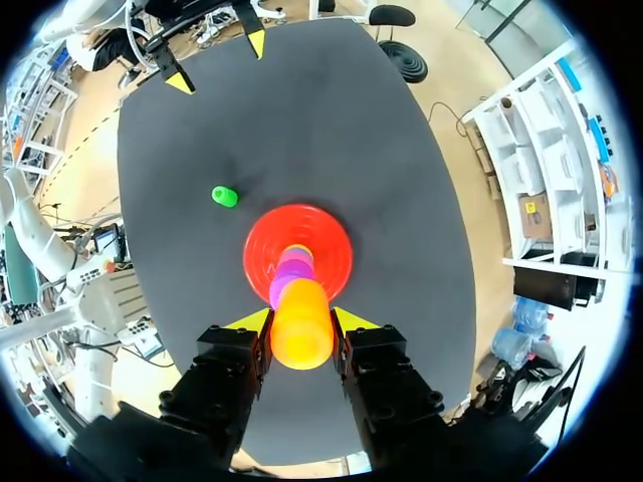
z offset the surface at (x=447, y=96) from the surface at (x=371, y=269)	0.694 metres
the surface at (x=466, y=319) depth estimate	0.342 metres
the surface at (x=344, y=308) depth value	0.340 metres
the surface at (x=467, y=281) observed depth	0.342 metres
depth to the surface at (x=463, y=201)	1.052 metres
range the surface at (x=371, y=269) to the surface at (x=452, y=99)	1.547 metres
the surface at (x=452, y=99) range from camera	1.033 metres
